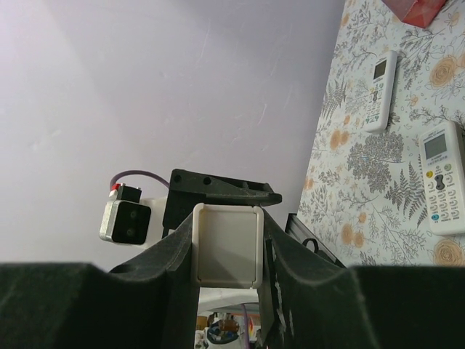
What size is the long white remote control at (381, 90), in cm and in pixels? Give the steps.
Physical span ≈ 13.4 cm
Edges: (374, 132), (388, 51)
Span in the image = √((388 - 374)² + (132 - 51)²) = 82 px
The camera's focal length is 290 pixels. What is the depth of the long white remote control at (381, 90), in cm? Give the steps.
Distance from the camera = focal length × physical span / span in the image = 290 × 13.4 / 82 = 47.4 cm
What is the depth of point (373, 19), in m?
0.564
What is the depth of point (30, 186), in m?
0.738
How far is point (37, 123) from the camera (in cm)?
71.0
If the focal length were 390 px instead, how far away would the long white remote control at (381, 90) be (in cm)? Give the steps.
Distance from the camera = focal length × physical span / span in the image = 390 × 13.4 / 82 = 63.7 cm
